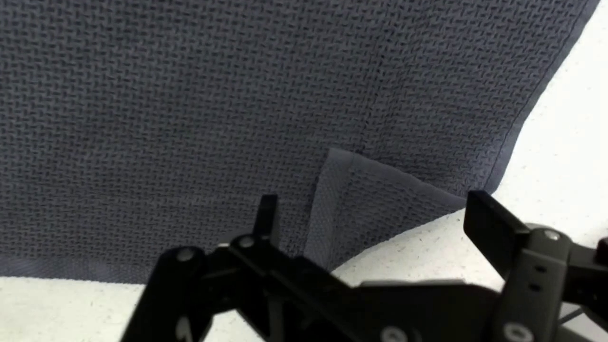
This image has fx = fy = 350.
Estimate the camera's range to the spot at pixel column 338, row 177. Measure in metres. Depth: 0.22 metres.
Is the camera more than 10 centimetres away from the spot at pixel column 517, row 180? Yes
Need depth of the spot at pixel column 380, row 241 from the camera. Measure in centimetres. The camera is 24 centimetres from the spot at pixel column 380, row 241.
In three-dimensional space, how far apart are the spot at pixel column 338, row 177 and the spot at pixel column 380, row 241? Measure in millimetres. Best guess: 60 millimetres.
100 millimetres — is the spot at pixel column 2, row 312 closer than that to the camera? No
